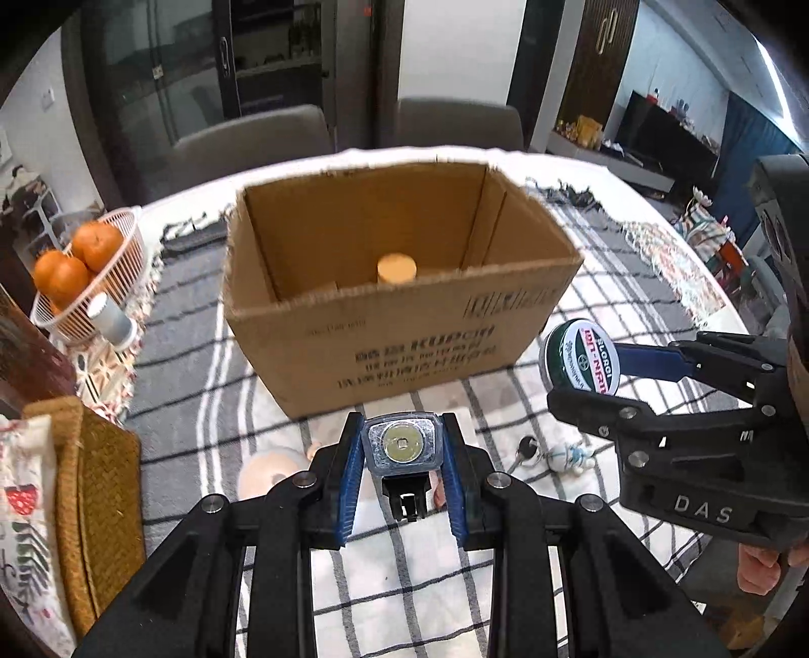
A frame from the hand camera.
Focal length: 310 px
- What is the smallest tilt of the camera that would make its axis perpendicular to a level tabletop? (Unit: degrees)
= 36
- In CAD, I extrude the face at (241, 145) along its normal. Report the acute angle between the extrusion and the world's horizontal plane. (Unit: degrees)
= 24
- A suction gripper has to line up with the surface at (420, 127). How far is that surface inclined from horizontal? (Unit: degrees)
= 61
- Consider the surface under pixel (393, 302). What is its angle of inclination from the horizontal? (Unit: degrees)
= 89
